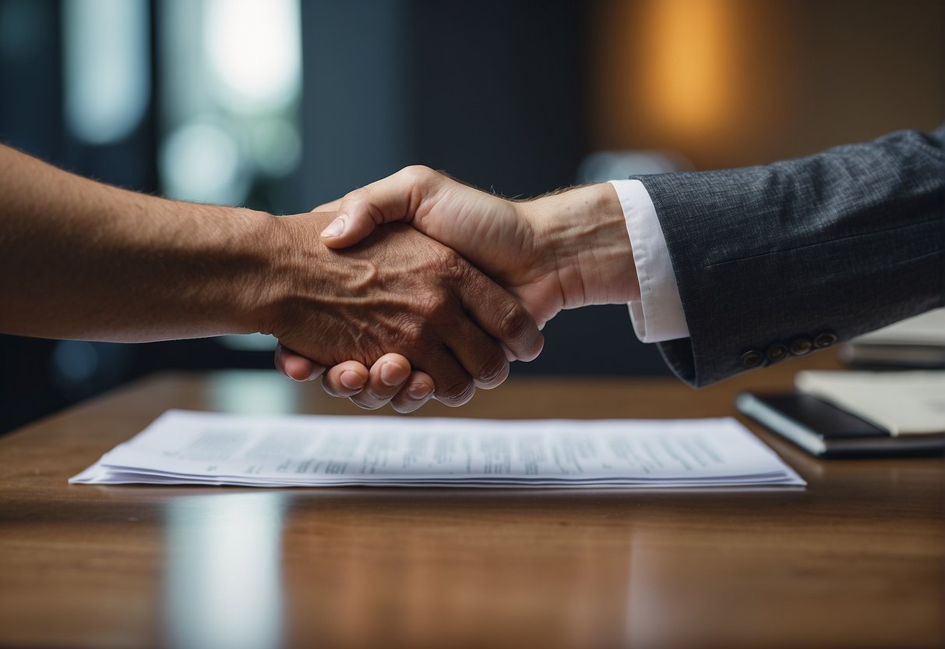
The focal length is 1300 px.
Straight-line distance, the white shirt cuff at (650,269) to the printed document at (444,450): 13 centimetres.
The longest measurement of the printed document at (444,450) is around 33 centimetres.
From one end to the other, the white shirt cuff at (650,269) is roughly 8 centimetres.
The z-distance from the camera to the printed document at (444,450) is 61 centimetres.
